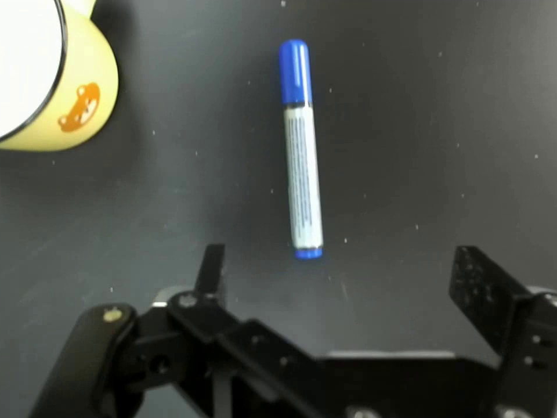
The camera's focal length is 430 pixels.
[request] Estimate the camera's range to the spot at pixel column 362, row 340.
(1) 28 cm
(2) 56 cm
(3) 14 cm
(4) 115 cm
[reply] 1
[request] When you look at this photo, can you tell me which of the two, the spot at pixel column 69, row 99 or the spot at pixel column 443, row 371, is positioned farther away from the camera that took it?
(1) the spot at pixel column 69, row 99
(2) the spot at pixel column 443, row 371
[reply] 1
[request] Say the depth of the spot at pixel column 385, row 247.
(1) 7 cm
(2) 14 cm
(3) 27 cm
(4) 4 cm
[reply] 3
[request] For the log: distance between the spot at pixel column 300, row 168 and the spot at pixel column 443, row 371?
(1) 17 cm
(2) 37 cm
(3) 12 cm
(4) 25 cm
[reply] 1
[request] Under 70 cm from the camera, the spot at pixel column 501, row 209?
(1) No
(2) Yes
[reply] 2
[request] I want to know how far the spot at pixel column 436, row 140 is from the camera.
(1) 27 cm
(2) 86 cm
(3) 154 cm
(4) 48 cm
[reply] 1
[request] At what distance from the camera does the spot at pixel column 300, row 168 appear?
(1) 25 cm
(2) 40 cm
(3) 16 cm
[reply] 1
